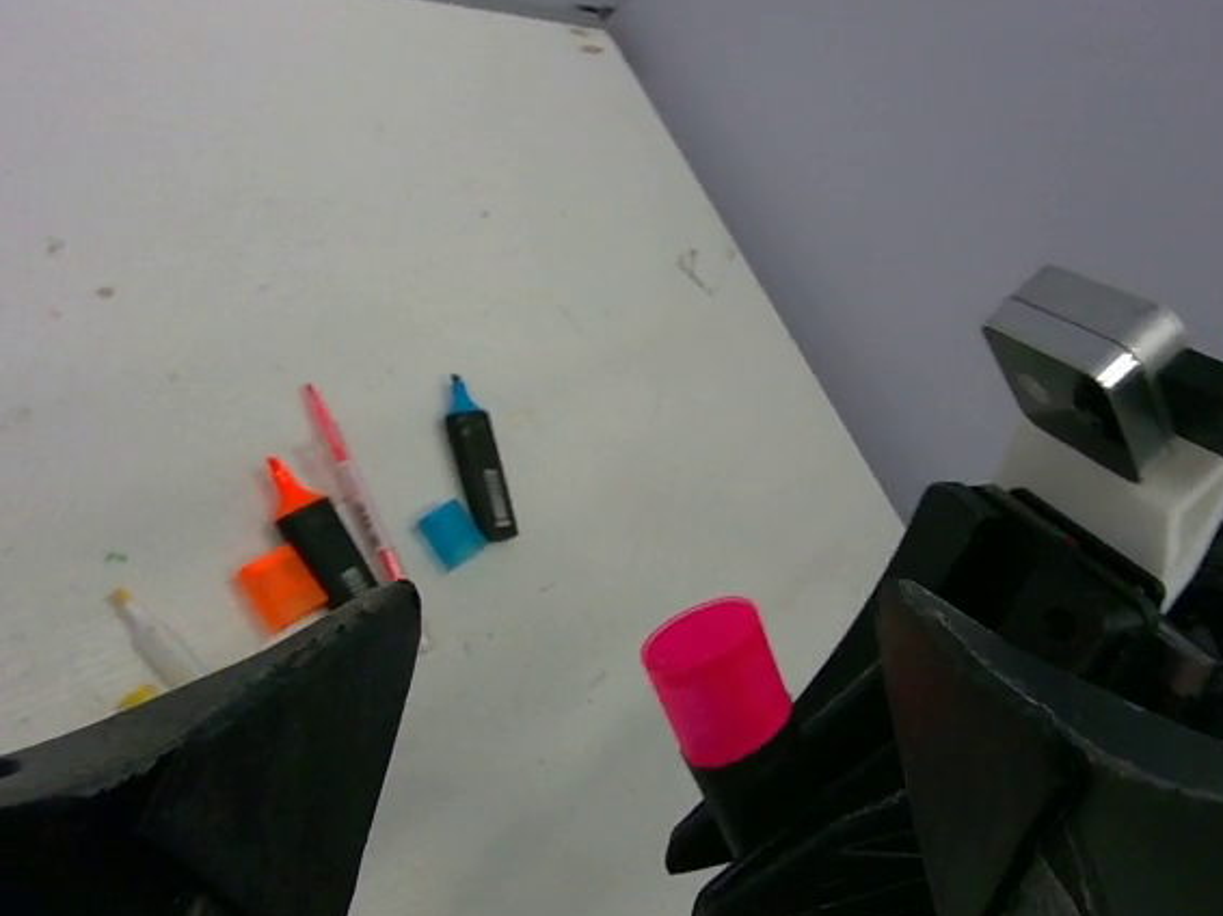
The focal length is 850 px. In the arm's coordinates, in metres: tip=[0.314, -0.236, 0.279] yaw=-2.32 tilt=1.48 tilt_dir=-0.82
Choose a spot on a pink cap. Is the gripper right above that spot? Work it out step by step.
Pink cap: at (707, 659)
Spot straight below the gripper: (211, 828)
Error right in the picture ≈ 0.024 m
Error up in the picture ≈ -0.002 m
Picture right, in the arm's axes = (cos(yaw), sin(yaw)) = (cos(-2.32), sin(-2.32)) = (-0.681, -0.732)
Picture up, in the arm's axes = (-sin(yaw), cos(yaw)) = (0.732, -0.681)
Move = error right * picture right + error up * picture up = 0.024 * (-0.681, -0.732) + (-0.002) * (0.732, -0.681) = (-0.018, -0.016) m
New position = tip + move = (0.314, -0.236) + (-0.018, -0.016) = (0.296, -0.252) m
Distance to move = sqrt((-0.018)^2 + (-0.016)^2) = 0.024 m
Lined up (within 0.02 m)? 0.024 >= 0.02, so no
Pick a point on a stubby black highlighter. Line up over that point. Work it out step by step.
Stubby black highlighter: at (472, 443)
Spot straight below the gripper: (211, 828)
Error right in the picture ≈ 0.069 m
Error up in the picture ≈ 0.205 m
Picture right, in the arm's axes = (cos(yaw), sin(yaw)) = (cos(-2.32), sin(-2.32)) = (-0.681, -0.732)
Picture up, in the arm's axes = (-sin(yaw), cos(yaw)) = (0.732, -0.681)
Move = error right * picture right + error up * picture up = 0.069 * (-0.681, -0.732) + 0.205 * (0.732, -0.681) = (0.103, -0.190) m
New position = tip + move = (0.314, -0.236) + (0.103, -0.190) = (0.417, -0.426) m
Distance to move = sqrt(0.103^2 + (-0.190)^2) = 0.216 m
Lined up before moving (within 0.02 m)? 0.216 >= 0.02, so no
